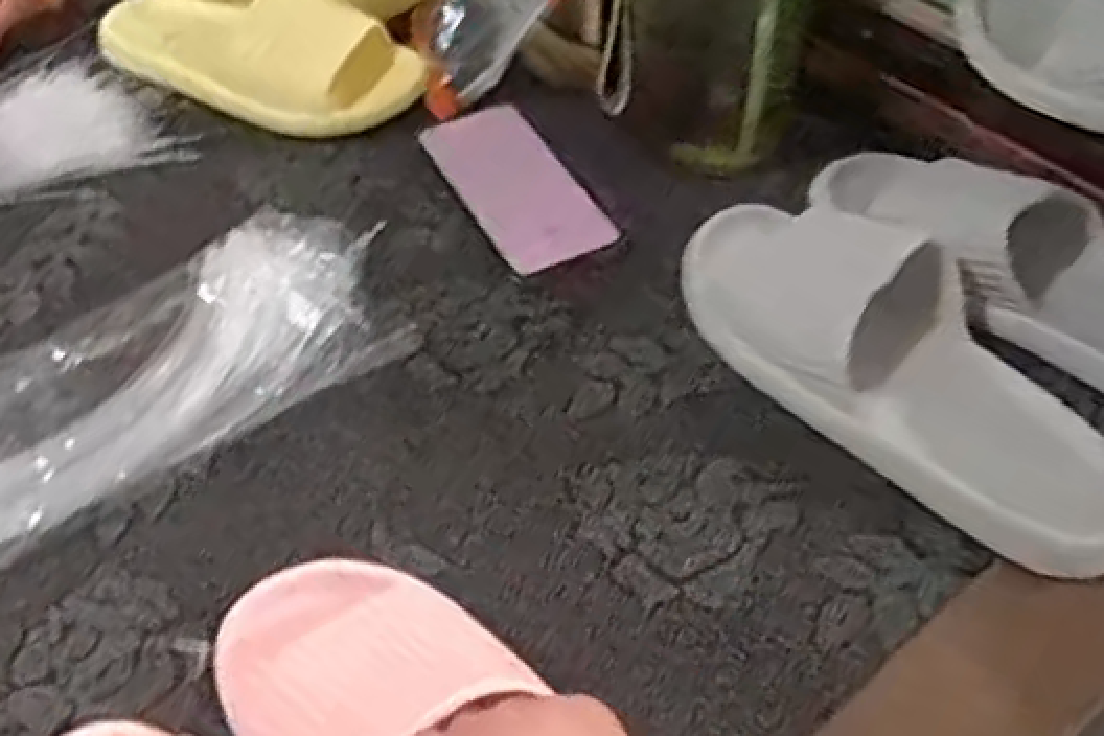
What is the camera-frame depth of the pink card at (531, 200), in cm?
75.8
